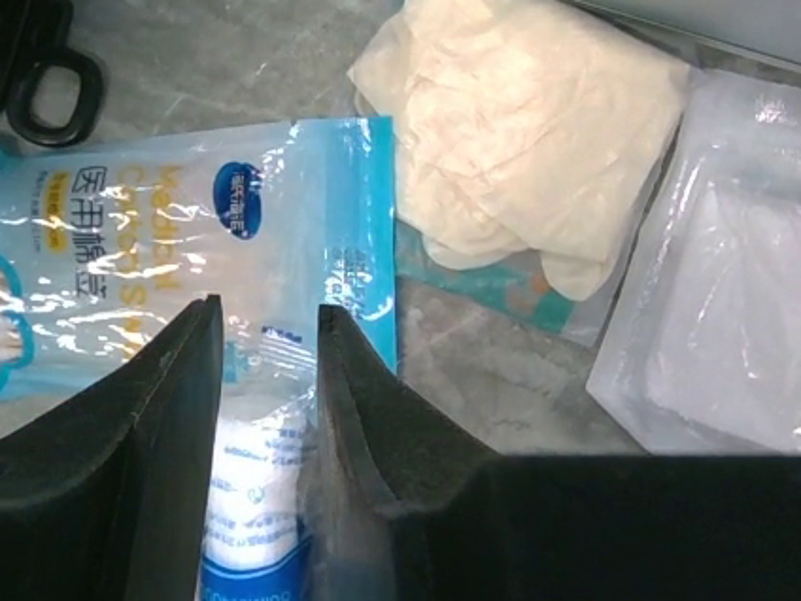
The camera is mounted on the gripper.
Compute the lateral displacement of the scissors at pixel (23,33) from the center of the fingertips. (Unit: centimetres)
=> Left: 8.5 cm
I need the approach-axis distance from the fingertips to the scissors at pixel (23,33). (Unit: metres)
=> Around 0.138 m
